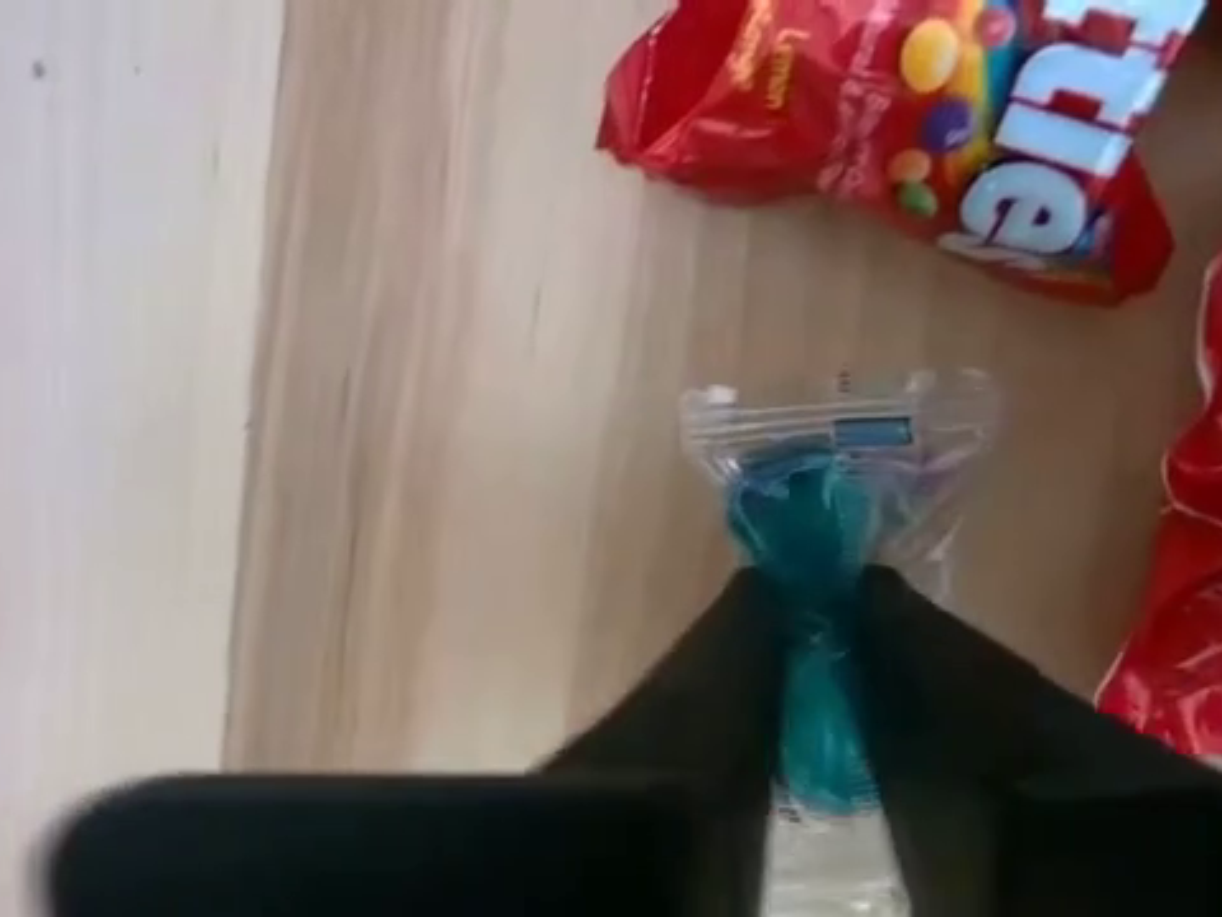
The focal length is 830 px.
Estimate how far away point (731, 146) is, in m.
0.082
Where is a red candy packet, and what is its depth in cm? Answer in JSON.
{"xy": [935, 110], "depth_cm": 7.4}
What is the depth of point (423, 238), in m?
0.098
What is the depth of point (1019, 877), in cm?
5.8
